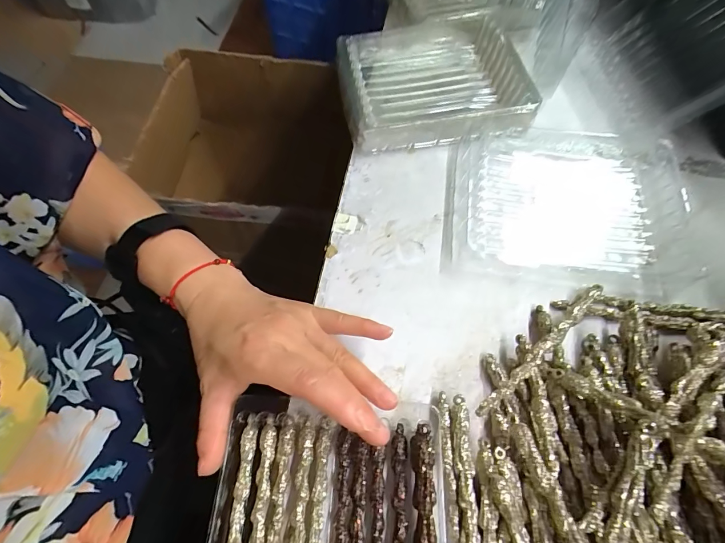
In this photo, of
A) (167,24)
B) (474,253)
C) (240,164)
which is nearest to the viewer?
(474,253)

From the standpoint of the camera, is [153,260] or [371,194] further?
[371,194]

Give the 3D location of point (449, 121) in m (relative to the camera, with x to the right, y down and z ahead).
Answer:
(0.084, -0.146, 0.349)

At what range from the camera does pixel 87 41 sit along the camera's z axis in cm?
145.1

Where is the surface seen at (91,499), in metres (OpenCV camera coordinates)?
(-0.164, 0.138, 0.218)

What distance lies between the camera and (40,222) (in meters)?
0.283

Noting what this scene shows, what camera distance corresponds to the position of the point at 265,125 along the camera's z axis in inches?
29.63

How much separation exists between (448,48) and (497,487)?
1.403 ft

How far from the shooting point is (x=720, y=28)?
0.318 metres

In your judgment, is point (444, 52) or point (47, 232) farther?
point (444, 52)

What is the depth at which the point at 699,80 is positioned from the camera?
0.326 metres

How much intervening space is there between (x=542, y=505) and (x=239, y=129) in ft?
2.725

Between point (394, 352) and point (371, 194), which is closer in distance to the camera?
point (394, 352)

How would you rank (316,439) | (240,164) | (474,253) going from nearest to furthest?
(316,439) → (474,253) → (240,164)

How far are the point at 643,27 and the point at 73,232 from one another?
577 mm

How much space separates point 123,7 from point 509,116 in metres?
1.709

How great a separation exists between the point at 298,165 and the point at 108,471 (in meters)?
0.663

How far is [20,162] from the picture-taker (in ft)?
0.839

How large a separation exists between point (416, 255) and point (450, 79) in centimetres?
21.3

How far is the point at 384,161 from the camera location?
352 millimetres

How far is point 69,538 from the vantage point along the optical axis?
8.27 inches

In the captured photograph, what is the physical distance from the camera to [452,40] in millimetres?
410

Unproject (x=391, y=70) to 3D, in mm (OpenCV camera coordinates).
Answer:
(31, -219, 392)
